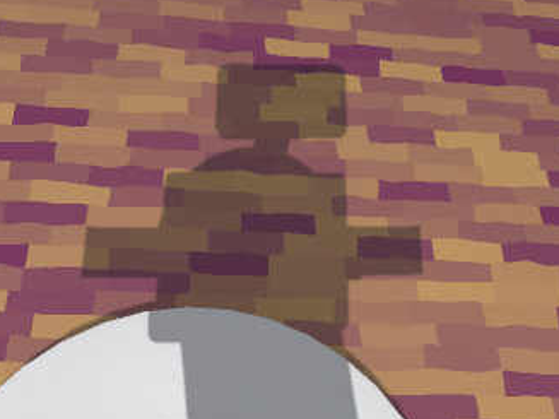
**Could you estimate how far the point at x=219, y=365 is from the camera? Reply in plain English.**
The estimated depth of the point at x=219, y=365 from the camera is 370 mm.

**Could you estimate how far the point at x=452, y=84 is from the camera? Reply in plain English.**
The estimated depth of the point at x=452, y=84 from the camera is 483 mm.

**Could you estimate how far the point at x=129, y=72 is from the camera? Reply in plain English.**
The estimated depth of the point at x=129, y=72 from the camera is 457 mm.

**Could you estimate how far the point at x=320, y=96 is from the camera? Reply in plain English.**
The estimated depth of the point at x=320, y=96 from the camera is 466 mm.

